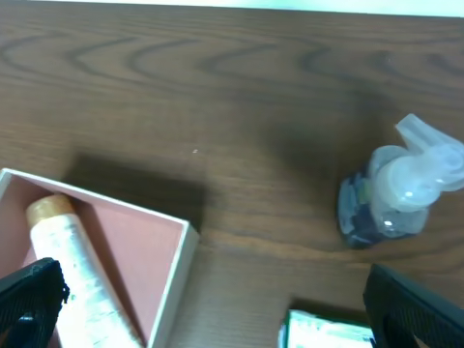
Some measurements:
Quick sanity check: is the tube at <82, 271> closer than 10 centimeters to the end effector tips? No
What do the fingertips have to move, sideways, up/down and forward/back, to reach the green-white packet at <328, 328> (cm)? Right 11.2 centimeters, then down 18.7 centimeters, then forward 13.7 centimeters
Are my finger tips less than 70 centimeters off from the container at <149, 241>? Yes
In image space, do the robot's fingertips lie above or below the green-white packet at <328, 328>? Above
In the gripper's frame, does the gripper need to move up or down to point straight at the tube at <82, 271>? Down
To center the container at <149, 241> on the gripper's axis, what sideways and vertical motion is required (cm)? Left 7.1 centimeters, then down 15.0 centimeters
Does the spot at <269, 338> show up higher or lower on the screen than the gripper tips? Lower
